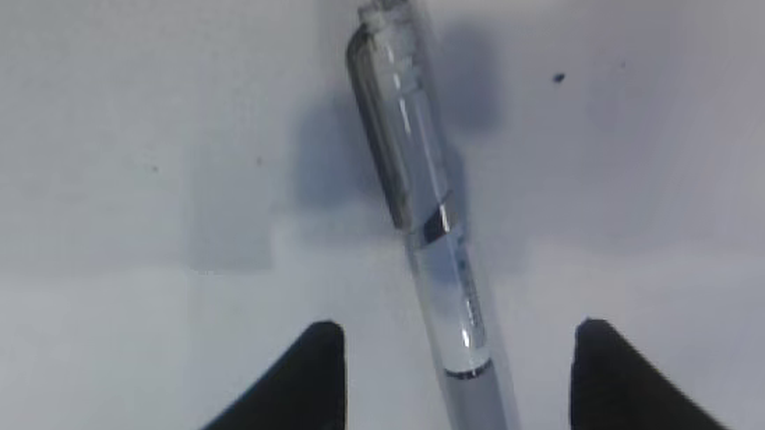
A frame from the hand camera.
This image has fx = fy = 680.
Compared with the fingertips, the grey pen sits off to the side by 14 mm to the left.
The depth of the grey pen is 140 mm.
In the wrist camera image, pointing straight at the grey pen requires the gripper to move up.
